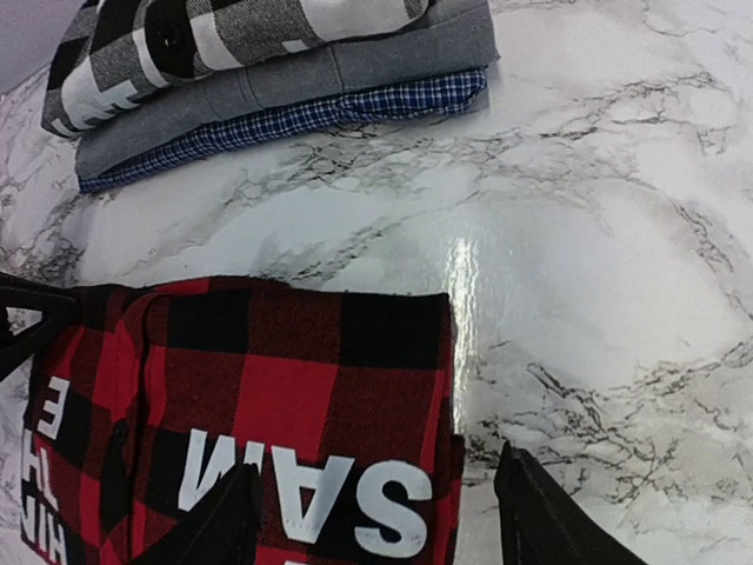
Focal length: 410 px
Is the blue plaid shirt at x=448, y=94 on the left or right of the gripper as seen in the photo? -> Right.
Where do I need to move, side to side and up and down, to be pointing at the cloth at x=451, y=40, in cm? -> Right 3.6 cm, then up 11.4 cm.
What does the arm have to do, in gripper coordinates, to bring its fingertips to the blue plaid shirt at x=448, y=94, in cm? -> Right 3.7 cm, then up 8.9 cm, then forward 12.9 cm.
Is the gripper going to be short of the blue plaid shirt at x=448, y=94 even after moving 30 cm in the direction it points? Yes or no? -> No.
